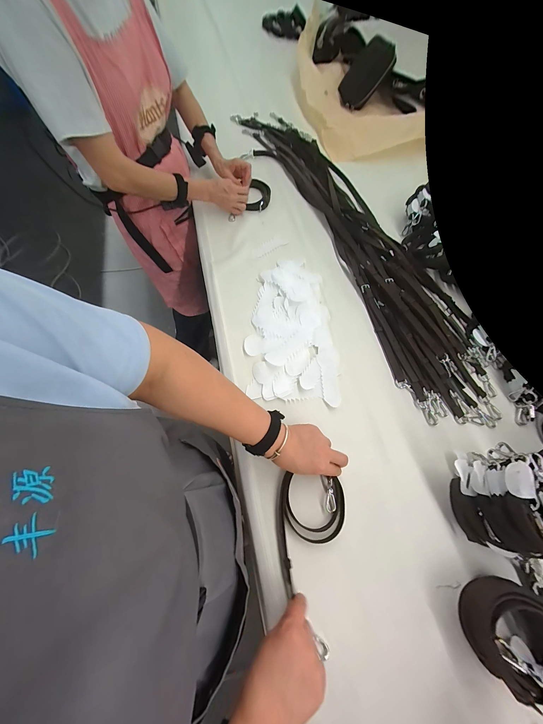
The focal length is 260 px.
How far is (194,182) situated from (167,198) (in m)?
0.078

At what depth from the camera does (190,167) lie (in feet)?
2.602

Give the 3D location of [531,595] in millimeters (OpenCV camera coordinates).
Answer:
(356, 320, 351)

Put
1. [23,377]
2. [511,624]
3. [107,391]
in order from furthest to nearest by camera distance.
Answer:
[511,624] → [107,391] → [23,377]

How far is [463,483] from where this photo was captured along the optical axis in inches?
16.42

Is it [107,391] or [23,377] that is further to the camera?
[107,391]

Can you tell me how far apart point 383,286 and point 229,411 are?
0.493 meters

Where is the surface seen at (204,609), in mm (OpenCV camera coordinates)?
(-68, 250, 259)

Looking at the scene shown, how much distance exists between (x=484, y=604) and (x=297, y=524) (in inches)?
10.54

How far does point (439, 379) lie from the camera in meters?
0.528

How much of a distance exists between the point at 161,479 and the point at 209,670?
0.235 meters

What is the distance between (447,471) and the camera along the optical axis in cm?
46.6

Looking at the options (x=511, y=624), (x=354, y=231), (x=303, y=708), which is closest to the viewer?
(x=303, y=708)

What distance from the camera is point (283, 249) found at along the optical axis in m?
0.675

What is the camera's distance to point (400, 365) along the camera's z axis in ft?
1.789

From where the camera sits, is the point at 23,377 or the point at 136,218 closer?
the point at 23,377

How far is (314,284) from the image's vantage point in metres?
0.617

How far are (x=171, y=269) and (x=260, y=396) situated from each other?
581 millimetres

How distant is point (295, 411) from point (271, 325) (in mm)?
194

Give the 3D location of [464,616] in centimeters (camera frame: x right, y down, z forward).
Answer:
(27.8, 36.6, 36.8)

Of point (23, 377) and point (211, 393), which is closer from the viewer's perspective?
point (23, 377)

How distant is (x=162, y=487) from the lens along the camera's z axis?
0.202 metres

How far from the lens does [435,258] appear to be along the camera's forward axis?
25.37 inches
